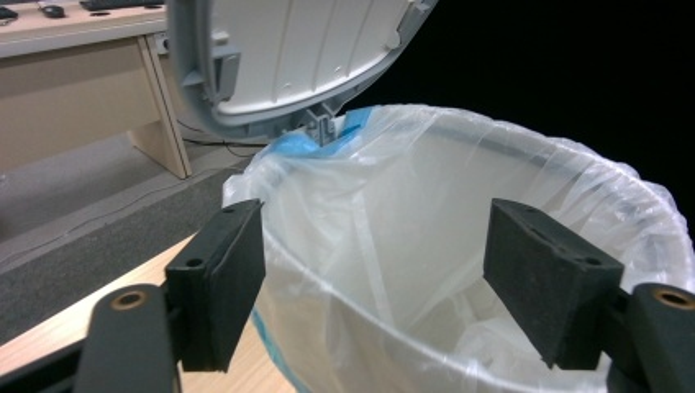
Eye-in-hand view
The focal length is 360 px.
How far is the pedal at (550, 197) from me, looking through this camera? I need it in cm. Not in this picture.
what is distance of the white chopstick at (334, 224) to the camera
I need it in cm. White chopstick not found.
